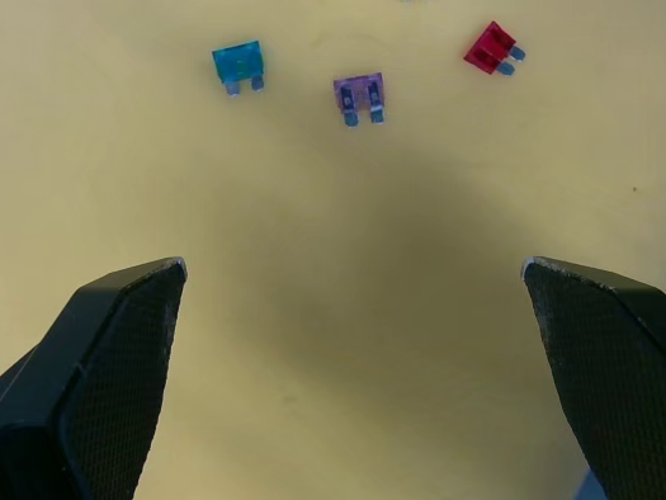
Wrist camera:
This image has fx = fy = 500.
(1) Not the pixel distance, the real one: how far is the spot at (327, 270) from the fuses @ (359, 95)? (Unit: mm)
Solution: Between the spot at (327, 270) and the fuses @ (359, 95), the distance is 68 mm.
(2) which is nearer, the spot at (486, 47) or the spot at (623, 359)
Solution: The nearer to the camera, of the spot at (486, 47) and the spot at (623, 359), is the spot at (623, 359).
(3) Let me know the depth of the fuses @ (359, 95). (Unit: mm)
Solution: The distance between the lens and the fuses @ (359, 95) is 188 mm.
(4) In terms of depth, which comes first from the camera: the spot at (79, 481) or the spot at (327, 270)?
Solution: Of the two, the spot at (79, 481) and the spot at (327, 270), the one nearest the camera is the spot at (79, 481).
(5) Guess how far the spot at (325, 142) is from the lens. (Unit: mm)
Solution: From the look of it, the spot at (325, 142) is 188 mm from the camera.
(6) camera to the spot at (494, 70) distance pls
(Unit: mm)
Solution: From the look of it, the spot at (494, 70) is 191 mm from the camera.
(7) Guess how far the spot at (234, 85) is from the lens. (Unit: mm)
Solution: In this image, the depth of the spot at (234, 85) is roughly 187 mm.
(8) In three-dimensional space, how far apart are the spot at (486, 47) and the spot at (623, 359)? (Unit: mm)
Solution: Going straight from the spot at (486, 47) to the spot at (623, 359) covers 149 mm.
